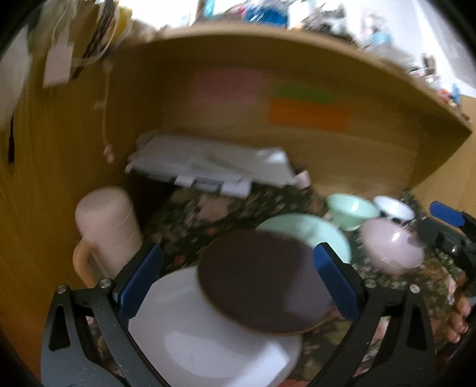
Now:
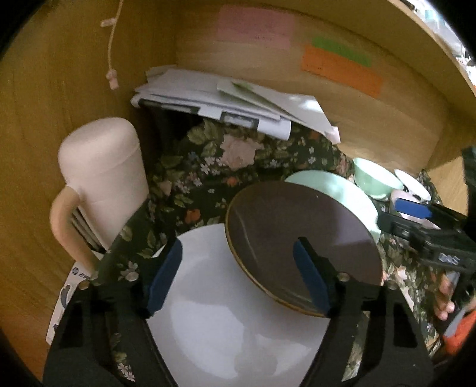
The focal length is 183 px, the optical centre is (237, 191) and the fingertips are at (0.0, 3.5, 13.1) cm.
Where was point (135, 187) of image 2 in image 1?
[132, 240]
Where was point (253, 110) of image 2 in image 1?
[219, 174]
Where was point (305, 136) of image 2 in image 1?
[271, 188]
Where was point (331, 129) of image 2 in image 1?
[293, 178]
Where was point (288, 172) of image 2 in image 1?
[261, 219]
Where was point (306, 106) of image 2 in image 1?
[271, 160]
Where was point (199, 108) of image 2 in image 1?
[177, 175]
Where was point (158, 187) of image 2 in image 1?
[151, 238]
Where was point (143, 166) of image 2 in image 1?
[136, 225]
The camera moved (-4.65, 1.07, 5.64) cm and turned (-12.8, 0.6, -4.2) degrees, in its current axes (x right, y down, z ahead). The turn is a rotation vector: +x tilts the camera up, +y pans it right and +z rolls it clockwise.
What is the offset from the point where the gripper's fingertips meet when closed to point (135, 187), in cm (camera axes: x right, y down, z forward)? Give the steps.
Same point in image 1: (132, 240)
Lens distortion: too large to triangulate
Estimated depth: about 14.6 cm
Right of the camera: about -9.2 cm
Down from the camera: about -0.4 cm
From the fingertips = (right, down, depth) - fingertips = (-9.2, -0.4, 14.6) - (0.0, 3.5, 13.1) = (-9.2, -3.9, 1.5) cm
Would closing now pinch that exact spot? no
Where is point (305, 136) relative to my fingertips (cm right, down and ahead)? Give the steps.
Same point in image 1: (271, 188)
Lens distortion: too large to triangulate
Estimated depth: about 26.7 cm
Right of the camera: about 10.8 cm
Down from the camera: about -8.7 cm
From the fingertips = (right, down, depth) - fingertips = (10.8, -8.7, 26.7) - (0.0, 3.5, 13.1) = (10.8, -12.2, 13.6) cm
Would closing now pinch that exact spot? no
